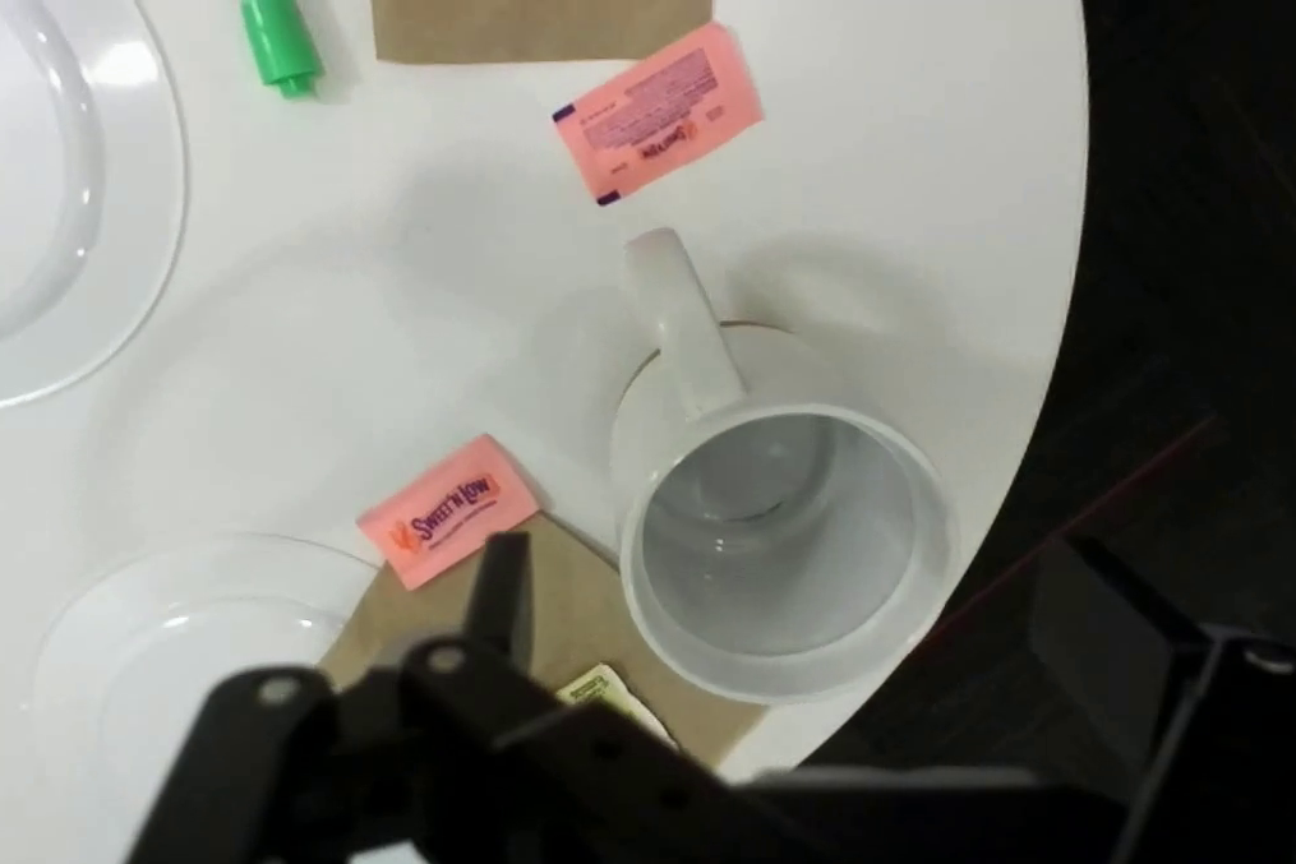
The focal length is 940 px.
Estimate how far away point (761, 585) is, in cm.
31.3
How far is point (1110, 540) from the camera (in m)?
1.192
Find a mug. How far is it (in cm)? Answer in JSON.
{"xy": [787, 521], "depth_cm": 33.6}
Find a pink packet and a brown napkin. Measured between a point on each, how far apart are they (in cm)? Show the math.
Pink packet: at (674, 106), depth: about 30.7 cm
Brown napkin: at (589, 636), depth: about 37.8 cm
Offset across the image: about 18.9 cm
Depth offset = 37.8 - 30.7 = 7.1 cm
Straight-line distance = sqrt(offset across the image^2 + depth offset^2) = sqrt(18.9^2 + 7.1^2) = 20.2 cm
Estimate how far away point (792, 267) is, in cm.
33.0
